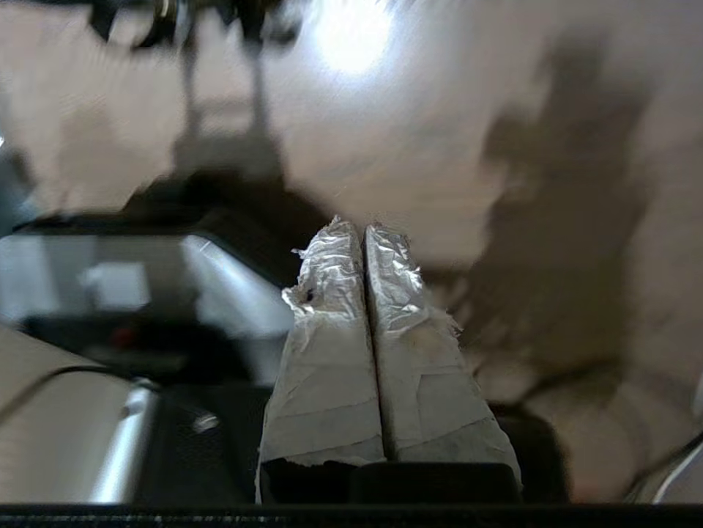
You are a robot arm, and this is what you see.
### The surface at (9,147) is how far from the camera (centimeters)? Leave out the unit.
70.9

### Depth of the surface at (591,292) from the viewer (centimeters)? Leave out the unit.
66.9

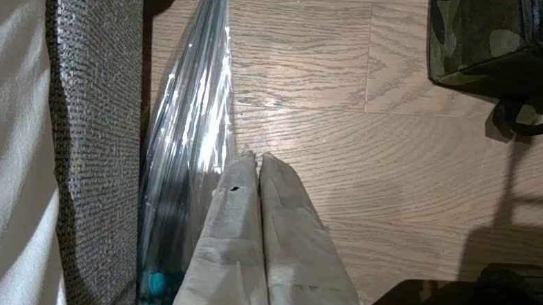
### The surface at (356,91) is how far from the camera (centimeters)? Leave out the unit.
57.4

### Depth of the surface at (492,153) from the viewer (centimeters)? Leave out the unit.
59.1

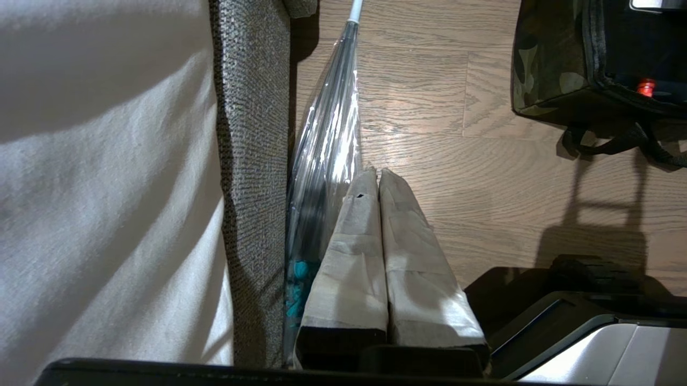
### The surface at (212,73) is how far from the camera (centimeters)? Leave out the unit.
22.4

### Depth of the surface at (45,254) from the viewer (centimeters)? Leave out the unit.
10.3

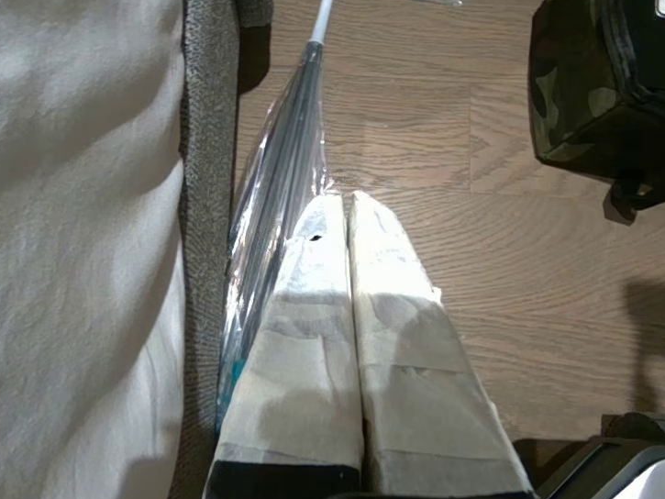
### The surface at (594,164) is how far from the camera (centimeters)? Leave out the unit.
66.6

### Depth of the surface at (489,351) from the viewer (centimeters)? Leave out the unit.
65.0

